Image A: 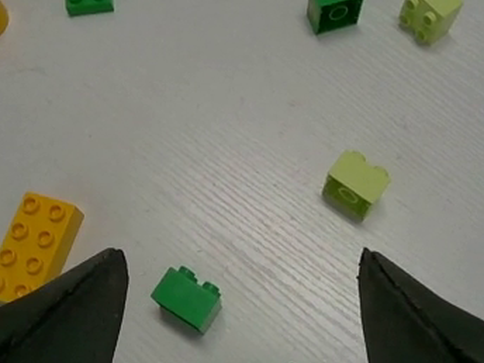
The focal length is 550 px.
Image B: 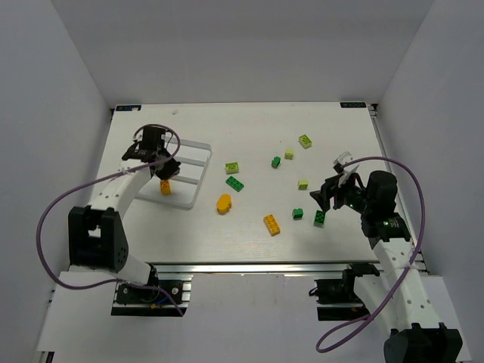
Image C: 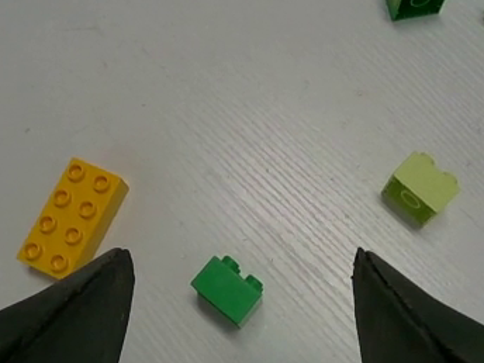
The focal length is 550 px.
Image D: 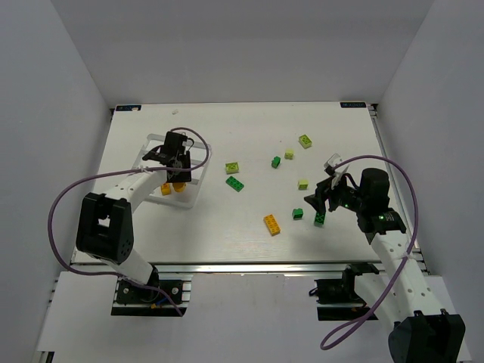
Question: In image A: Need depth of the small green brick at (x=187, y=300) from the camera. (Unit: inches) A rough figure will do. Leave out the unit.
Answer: 12

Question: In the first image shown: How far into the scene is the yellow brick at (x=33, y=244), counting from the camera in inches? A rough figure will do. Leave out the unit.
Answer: 12

